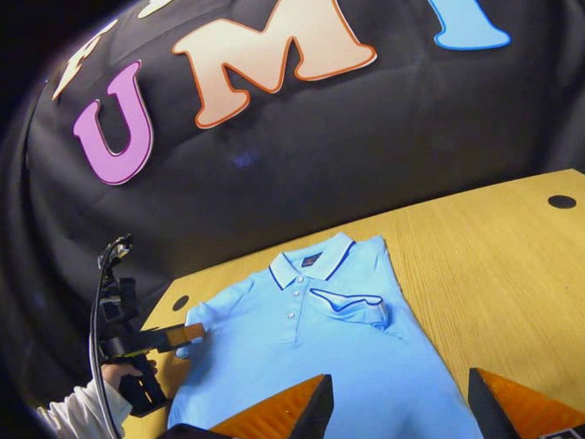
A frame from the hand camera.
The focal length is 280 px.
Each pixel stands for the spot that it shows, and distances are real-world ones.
How far do you reckon point x=388, y=50 is from point x=474, y=148? Reply in plain English.
Answer:
My estimate is 28.3 cm.
How far do you reckon point x=575, y=350 is from point x=552, y=345? Reply in plain English.
Answer:
My estimate is 2.7 cm.
How far do you reckon point x=250, y=130 is from point x=506, y=62? Reply in plain English.
Answer:
My estimate is 52.8 cm.
Depth of point x=388, y=50 from the viewer? Reply in plain English.
Answer:
41.0 cm or so.
